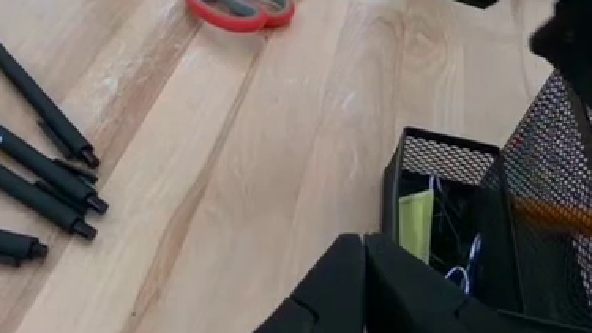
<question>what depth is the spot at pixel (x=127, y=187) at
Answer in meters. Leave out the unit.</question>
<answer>0.252</answer>
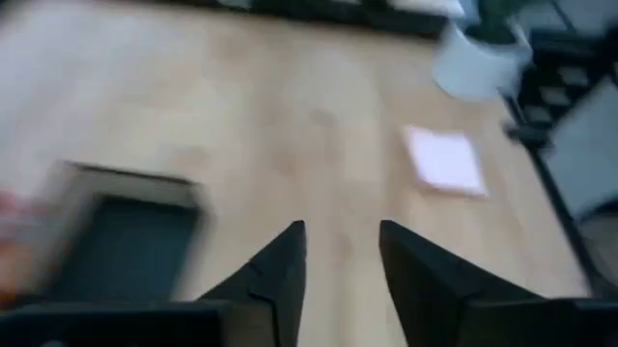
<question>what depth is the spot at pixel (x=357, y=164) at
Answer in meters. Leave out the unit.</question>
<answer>0.349</answer>
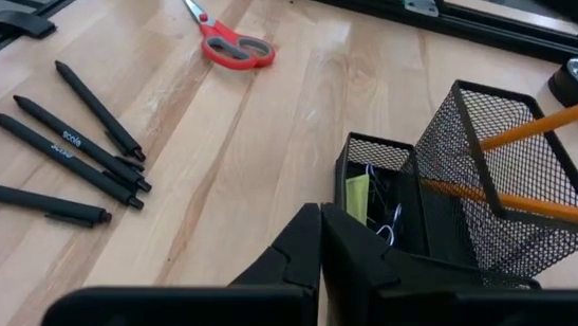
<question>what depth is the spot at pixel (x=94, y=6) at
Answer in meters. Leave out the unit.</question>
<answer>0.376</answer>
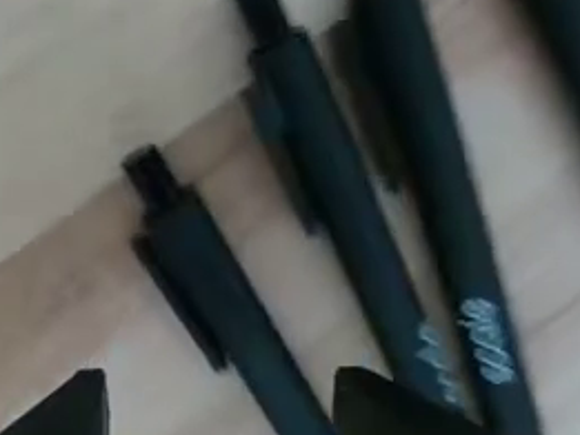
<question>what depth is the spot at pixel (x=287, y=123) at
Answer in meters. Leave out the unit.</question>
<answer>0.119</answer>
